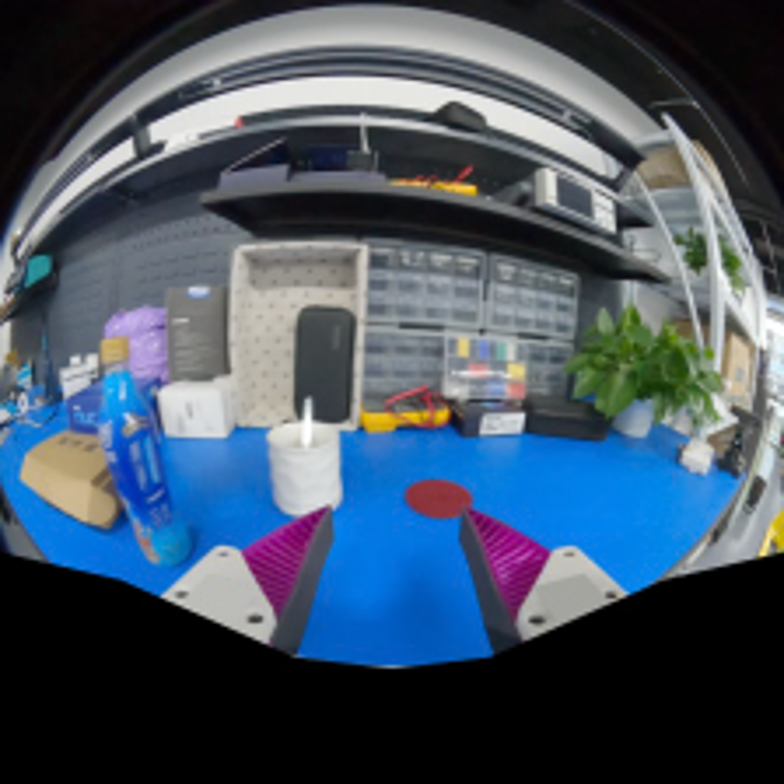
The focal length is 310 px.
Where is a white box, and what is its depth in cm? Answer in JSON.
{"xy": [197, 407], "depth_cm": 47.6}
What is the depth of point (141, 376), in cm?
49.6
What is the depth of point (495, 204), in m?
0.462
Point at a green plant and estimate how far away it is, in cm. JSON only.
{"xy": [649, 369], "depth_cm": 45.8}
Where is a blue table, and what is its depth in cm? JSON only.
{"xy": [526, 491], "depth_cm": 39.7}
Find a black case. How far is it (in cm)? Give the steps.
Pixel: (323, 362)
Edge pixels: (295, 364), (351, 364)
Span in the image = 351 − 295 = 56 px
True span ≈ 10.4 cm
Depth = focal length × true span ÷ span in the image = 310 × 10.4 ÷ 56 = 57.6 cm
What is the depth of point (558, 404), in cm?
60.0
